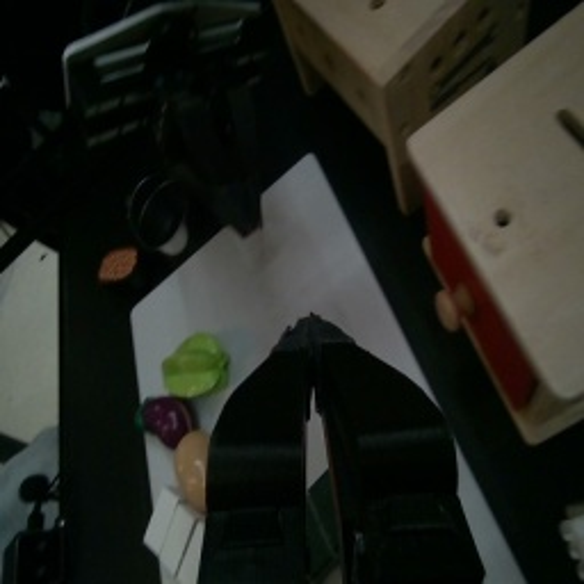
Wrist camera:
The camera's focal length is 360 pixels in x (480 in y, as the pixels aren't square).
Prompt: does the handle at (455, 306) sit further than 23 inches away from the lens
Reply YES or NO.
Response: NO

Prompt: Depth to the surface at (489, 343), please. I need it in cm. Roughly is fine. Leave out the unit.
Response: 25

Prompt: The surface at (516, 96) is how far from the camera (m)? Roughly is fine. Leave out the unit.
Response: 0.21

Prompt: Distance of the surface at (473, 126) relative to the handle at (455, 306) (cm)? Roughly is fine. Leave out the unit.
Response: 9

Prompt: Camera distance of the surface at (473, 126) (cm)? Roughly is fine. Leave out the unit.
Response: 22

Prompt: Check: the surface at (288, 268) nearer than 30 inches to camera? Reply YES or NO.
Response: YES

